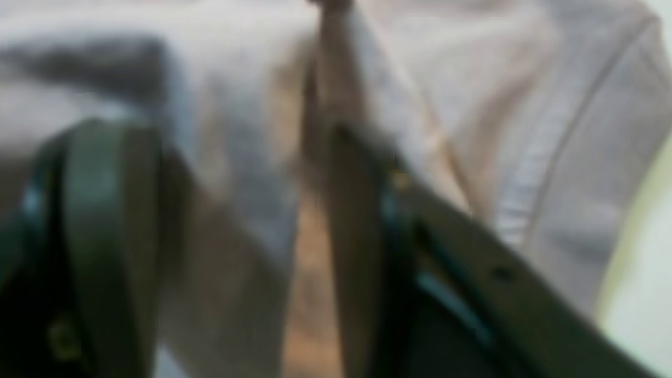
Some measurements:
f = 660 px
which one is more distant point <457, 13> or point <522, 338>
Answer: Point <457, 13>.
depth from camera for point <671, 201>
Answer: 18.1 centimeters.
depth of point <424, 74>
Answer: 17.1 centimeters.
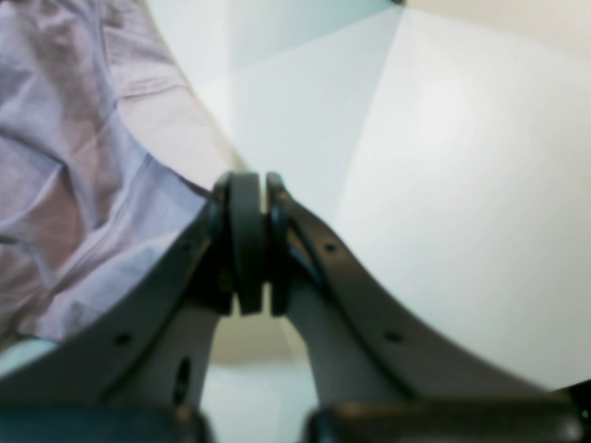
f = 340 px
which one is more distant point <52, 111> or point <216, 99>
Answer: Point <216, 99>.
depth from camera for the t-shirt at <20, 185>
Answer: 19.2 centimeters.
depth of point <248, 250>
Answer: 9.3 centimeters.
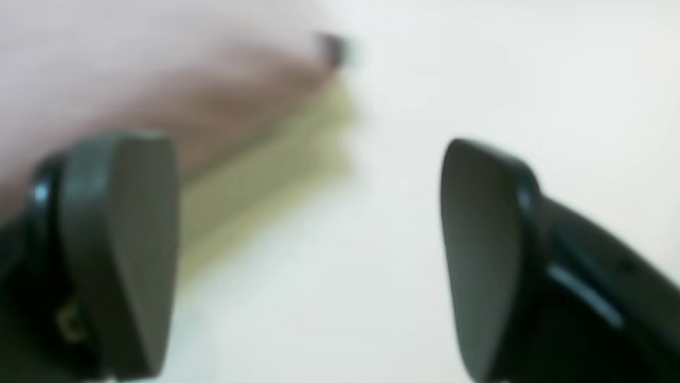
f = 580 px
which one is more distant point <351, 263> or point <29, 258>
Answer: Point <351, 263>.
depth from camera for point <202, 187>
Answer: 20.3 centimeters.
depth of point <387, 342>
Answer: 20.2 centimeters.
